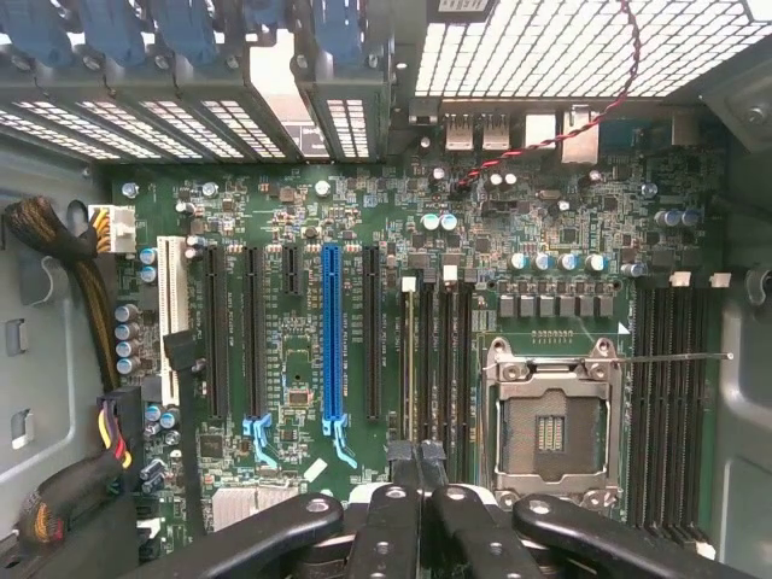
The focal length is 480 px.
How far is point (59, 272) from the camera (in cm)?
20.5
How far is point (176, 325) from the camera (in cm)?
23.7
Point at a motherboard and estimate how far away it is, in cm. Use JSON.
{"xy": [350, 298], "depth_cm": 25.0}
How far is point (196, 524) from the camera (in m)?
0.26
